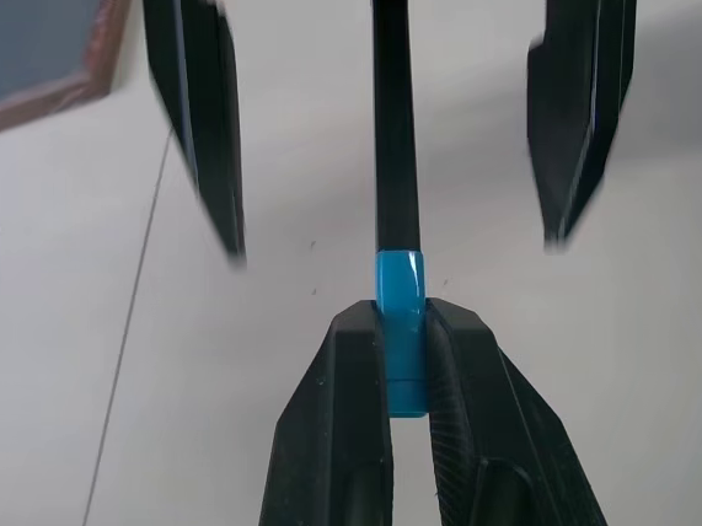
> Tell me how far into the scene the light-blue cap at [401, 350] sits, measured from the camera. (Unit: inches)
3.7 in
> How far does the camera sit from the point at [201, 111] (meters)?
0.098 m
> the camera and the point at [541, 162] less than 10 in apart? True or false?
true
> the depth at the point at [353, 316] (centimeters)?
9.0 cm
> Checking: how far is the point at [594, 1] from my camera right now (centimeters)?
9.8 cm
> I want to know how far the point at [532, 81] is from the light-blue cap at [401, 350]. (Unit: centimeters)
7.3 cm
